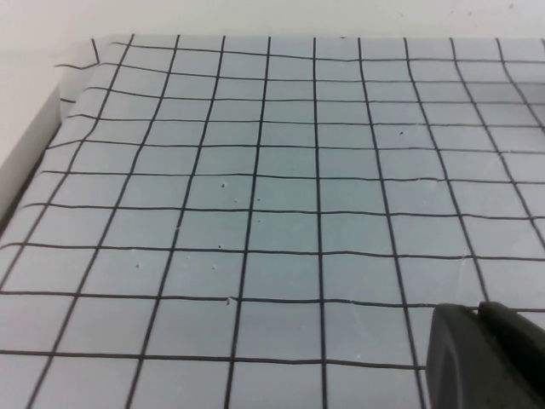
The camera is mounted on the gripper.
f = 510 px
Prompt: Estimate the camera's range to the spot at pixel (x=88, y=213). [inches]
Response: 14.1 inches

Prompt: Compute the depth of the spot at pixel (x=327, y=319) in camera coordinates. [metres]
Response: 0.291 metres

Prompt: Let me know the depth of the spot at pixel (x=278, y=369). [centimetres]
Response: 26.9 centimetres

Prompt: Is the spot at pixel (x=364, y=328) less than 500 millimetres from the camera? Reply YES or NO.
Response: YES

